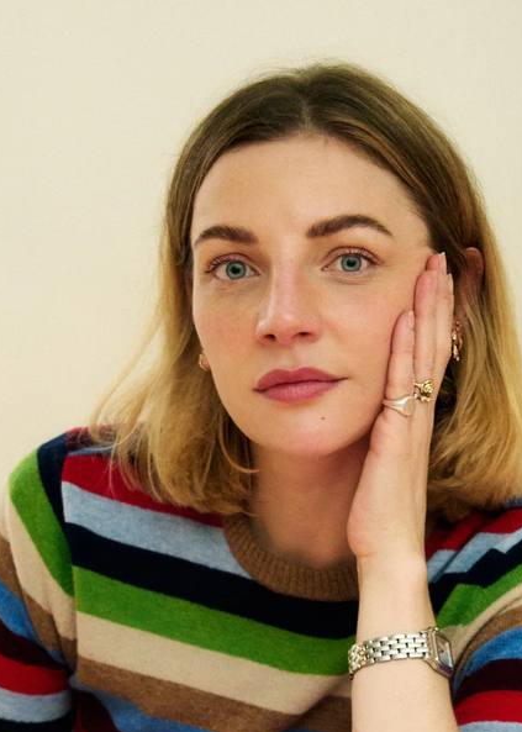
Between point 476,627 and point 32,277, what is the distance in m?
1.56

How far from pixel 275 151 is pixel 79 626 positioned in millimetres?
406

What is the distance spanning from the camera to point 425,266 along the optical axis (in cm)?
119

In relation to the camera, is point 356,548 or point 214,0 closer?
point 356,548

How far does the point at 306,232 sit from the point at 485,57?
4.75 feet

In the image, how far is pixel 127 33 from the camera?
2.52 metres

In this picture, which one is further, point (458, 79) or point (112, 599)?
point (458, 79)

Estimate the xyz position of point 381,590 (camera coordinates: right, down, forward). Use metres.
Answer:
(0.09, 0.16, 1.05)

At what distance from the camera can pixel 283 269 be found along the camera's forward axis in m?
1.10

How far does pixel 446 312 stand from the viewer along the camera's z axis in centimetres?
118

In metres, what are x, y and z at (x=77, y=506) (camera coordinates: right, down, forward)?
(-0.15, 0.12, 1.21)

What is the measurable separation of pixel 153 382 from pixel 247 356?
207 mm

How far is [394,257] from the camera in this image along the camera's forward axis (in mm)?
1156

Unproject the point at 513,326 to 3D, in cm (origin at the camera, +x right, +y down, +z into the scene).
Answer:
(23, -4, 129)

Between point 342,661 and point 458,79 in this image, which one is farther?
point 458,79

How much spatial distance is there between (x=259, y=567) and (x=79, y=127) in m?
1.50

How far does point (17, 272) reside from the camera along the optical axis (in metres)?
2.51

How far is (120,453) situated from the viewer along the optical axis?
124 centimetres

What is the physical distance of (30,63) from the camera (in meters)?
2.53

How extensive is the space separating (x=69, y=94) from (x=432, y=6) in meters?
0.63

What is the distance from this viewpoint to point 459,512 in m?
1.18
